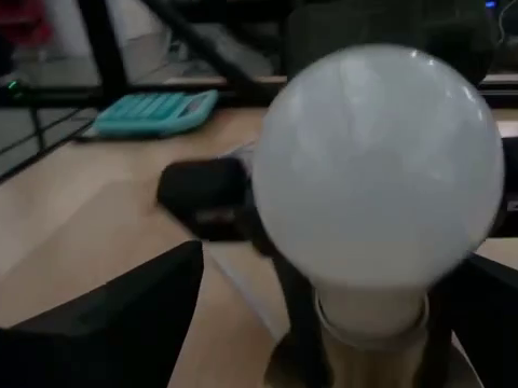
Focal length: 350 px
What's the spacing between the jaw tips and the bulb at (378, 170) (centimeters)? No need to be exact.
5 centimeters.
